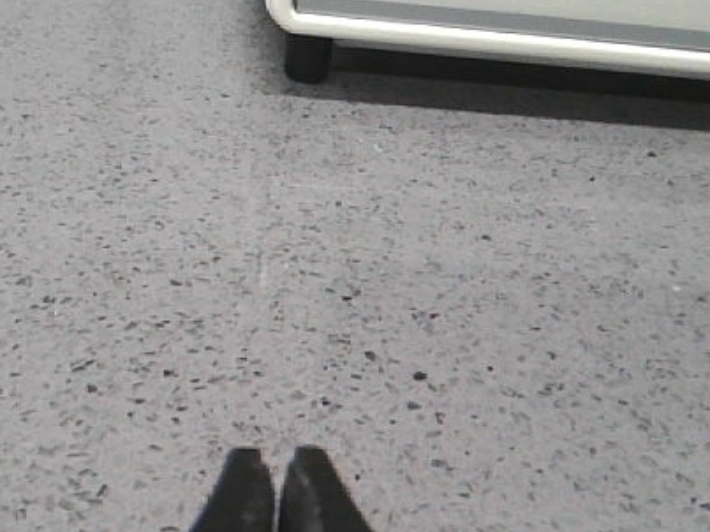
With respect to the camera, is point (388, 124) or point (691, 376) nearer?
point (691, 376)

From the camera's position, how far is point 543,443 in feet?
0.64

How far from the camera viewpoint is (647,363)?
0.722ft

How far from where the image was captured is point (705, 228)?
27.9cm

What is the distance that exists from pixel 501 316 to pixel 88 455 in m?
0.11

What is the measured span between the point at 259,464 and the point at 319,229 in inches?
5.92

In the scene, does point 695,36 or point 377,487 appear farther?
point 695,36

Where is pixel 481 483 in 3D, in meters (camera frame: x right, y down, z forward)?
(0.026, 0.045, 0.183)

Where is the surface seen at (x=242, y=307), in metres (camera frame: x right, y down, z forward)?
(-0.029, 0.011, 0.219)

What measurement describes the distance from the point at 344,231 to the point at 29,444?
11.2 centimetres

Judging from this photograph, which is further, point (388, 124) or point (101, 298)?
point (388, 124)

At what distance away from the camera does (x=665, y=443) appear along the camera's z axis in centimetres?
20.1

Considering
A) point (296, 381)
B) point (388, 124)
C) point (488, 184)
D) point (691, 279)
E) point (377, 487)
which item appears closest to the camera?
point (377, 487)

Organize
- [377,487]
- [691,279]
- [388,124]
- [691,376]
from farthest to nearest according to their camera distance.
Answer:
[388,124] → [691,279] → [691,376] → [377,487]

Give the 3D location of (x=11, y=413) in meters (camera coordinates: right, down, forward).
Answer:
(-0.073, 0.031, 0.179)

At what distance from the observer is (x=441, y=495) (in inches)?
7.05

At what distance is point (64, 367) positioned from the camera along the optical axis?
0.19 meters

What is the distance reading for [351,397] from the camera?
0.651 feet

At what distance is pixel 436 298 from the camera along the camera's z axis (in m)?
0.23

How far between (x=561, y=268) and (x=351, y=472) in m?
0.10

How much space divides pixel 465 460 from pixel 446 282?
0.06 m

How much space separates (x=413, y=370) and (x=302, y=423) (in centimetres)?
3.3

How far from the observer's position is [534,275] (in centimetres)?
24.7
